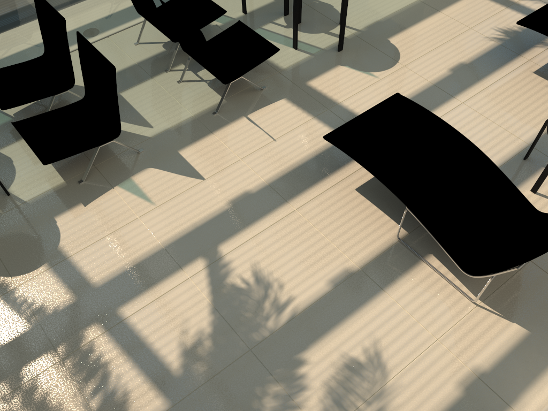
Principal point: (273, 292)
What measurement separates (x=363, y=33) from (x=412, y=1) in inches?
38.2

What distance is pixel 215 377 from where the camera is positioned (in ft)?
11.0

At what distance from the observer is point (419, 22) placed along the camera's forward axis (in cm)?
561

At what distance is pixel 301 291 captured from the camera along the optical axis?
12.2ft

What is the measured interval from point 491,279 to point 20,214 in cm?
396

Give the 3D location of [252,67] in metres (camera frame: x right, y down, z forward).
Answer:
(-0.22, -2.28, 4.73)

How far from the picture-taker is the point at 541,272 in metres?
3.77

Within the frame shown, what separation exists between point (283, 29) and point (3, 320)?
14.7 ft

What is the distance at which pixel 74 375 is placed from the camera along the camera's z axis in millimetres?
3390

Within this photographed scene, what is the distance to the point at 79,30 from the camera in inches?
210

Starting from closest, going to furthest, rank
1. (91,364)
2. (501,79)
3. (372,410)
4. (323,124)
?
(372,410), (91,364), (323,124), (501,79)

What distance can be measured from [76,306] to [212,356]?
1184 mm

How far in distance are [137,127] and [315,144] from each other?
1821 millimetres

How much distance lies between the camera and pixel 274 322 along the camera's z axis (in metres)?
3.58

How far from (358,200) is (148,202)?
190 cm

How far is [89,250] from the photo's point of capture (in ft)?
13.0

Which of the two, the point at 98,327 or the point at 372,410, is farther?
the point at 98,327

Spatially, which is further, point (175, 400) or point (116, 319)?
point (116, 319)

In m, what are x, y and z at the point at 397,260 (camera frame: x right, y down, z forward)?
(1.02, -0.26, 3.86)

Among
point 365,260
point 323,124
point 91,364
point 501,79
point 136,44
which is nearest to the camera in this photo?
point 91,364

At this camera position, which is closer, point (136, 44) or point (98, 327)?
point (98, 327)

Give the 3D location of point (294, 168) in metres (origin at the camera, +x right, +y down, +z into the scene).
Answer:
(0.19, -1.17, 4.41)

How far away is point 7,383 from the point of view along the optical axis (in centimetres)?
337
